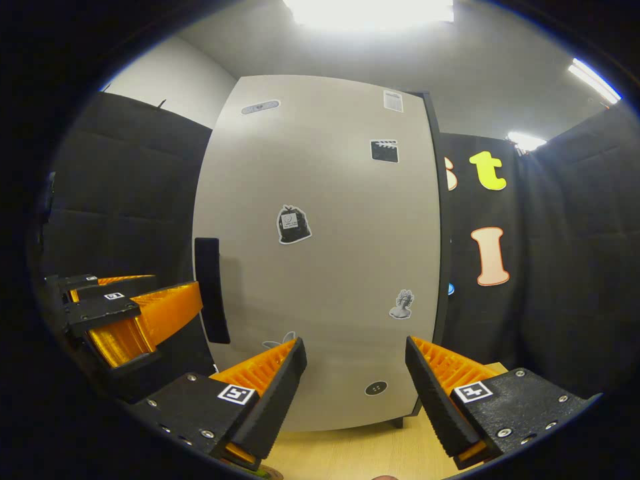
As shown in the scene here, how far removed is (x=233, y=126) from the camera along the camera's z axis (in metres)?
0.23

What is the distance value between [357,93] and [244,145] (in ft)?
0.67

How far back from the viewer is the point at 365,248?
25.4cm

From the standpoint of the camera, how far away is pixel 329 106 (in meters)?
0.25

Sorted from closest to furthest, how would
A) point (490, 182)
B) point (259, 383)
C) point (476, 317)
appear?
point (259, 383), point (476, 317), point (490, 182)

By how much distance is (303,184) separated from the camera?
9.52 inches

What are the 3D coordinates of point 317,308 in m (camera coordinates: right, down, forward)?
(-0.005, 0.090, 0.238)

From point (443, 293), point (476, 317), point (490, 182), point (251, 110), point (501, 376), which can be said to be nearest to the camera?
point (501, 376)

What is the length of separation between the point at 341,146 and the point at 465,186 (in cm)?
86.9

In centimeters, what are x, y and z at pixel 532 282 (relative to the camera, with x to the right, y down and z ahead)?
(91.7, 21.1, 56.3)

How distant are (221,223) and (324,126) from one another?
0.19 meters

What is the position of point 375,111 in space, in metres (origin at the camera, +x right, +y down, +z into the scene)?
(0.075, -0.228, 0.267)

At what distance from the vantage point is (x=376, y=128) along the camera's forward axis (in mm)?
266

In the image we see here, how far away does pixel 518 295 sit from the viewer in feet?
1.97

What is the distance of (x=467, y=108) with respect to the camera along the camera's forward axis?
1213 mm

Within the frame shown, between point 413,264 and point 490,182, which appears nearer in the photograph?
point 413,264

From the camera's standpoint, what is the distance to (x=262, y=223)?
0.757ft

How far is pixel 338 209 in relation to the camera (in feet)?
0.82

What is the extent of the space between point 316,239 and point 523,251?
994 millimetres

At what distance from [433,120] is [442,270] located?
1.000 feet

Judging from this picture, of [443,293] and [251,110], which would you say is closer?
[251,110]

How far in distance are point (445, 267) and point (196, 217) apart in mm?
345

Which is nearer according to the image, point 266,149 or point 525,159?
point 266,149
